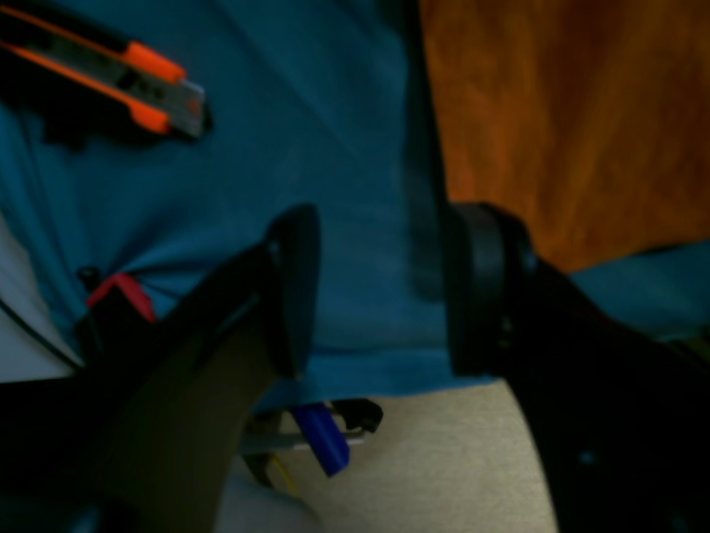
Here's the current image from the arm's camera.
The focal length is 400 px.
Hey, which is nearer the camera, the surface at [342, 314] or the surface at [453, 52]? surface at [453, 52]
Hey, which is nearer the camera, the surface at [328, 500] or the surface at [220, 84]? surface at [220, 84]
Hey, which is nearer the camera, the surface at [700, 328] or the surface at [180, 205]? surface at [700, 328]
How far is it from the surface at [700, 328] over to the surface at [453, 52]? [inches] 5.7
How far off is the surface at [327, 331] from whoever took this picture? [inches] 7.7
